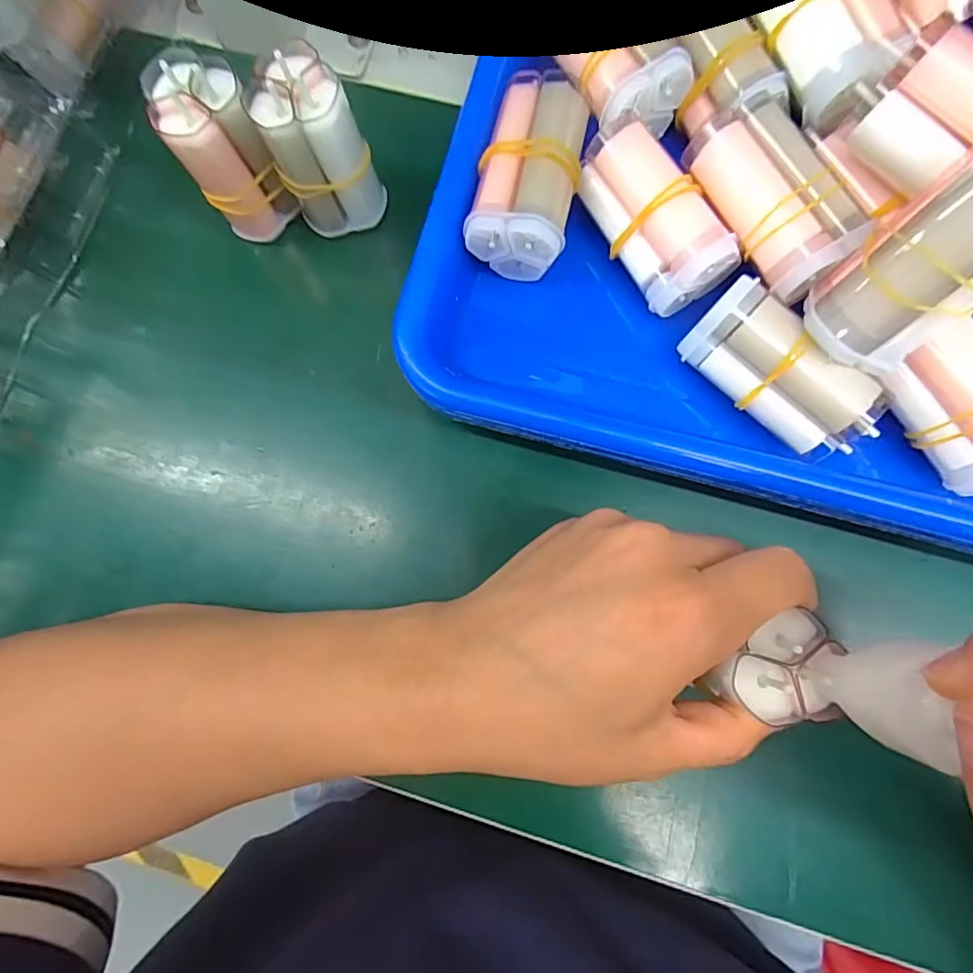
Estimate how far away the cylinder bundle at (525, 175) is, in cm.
20.3
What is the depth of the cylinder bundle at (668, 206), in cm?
19.9
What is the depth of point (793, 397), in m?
0.183
